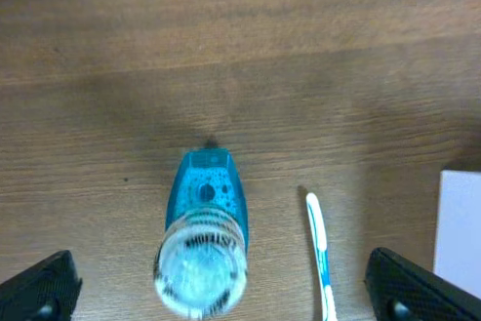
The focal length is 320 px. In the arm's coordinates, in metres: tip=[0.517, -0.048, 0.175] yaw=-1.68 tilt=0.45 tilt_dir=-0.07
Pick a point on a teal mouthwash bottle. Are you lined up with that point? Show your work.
Teal mouthwash bottle: pixel (206, 233)
Spot straight below the gripper: (222, 260)
Offset right in the image ≈ -0.006 m
Offset up in the image ≈ 0.008 m
Image right, in the arm's axes = (cos(yaw), sin(yaw)) = (cos(-1.68), sin(-1.68)) = (-0.109, -0.994)
Image up, in the arm's axes = (-sin(yaw), cos(yaw)) = (0.994, -0.109)
Move = offset right * image right + offset up * image up = -0.006 * (-0.109, -0.994) + 0.008 * (0.994, -0.109) = (0.009, 0.005) m
New position = tip + move = (0.517, -0.048) + (0.009, 0.005) = (0.526, -0.043) m
Length of the move = sqrt(0.009^2 + 0.005^2) = 0.010 m
Lined up (within 0.02 m)? 0.010 < 0.02, so yes
